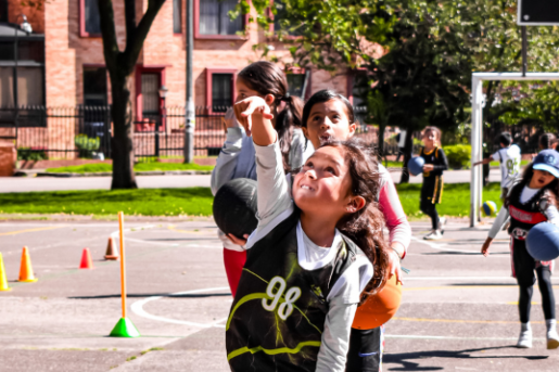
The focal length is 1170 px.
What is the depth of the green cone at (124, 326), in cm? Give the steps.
Opposite edges: (108, 335), (140, 335)
Actual size ~ 29.4 cm
Apparent size = 140 - 108 = 32 px
Distance = focal length * actual size / apparent size = 1170 * 29.4 / 32 = 1074.9 cm
